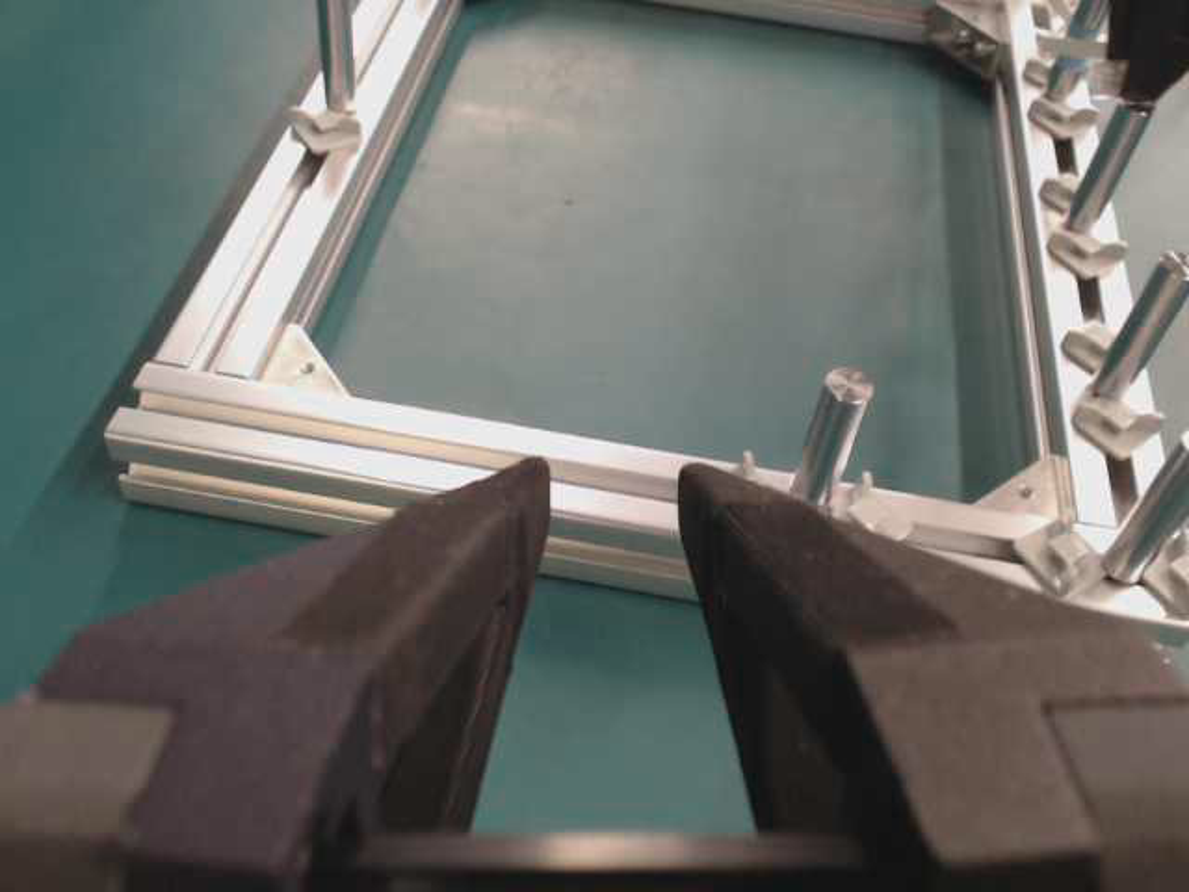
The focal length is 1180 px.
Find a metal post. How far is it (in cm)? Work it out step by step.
Pixel: (848, 389)
Edge pixels: (809, 428), (853, 443)
Size in the image = √((853 − 809)² + (443 − 428)²) = 46 px
True size ≈ 1.2 cm
Depth = focal length × true size / size in the image = 1180 × 1.2 / 46 = 30.8 cm
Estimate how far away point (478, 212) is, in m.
0.450
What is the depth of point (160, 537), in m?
0.341
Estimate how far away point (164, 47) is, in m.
0.509
